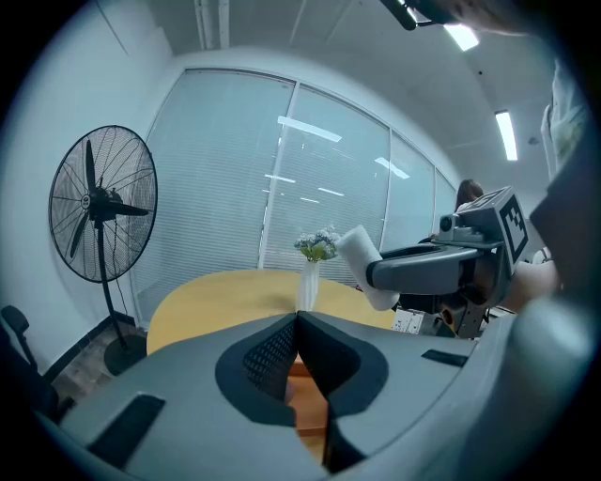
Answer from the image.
Query: Checking: how far is the spot at pixel (332,278) from my camera right now?
[A] 117.9 centimeters
[B] 64.8 centimeters
[C] 214.5 centimeters
Result: [A]
Query: If I'm looking through this camera, how far away is the spot at pixel (213,236)?
[A] 87.9 centimeters
[B] 55.3 centimeters
Result: [A]
Query: From where the camera stands, is the spot at pixel (406,153) or the spot at pixel (218,328) closer?
[A] the spot at pixel (406,153)
[B] the spot at pixel (218,328)
Result: [B]
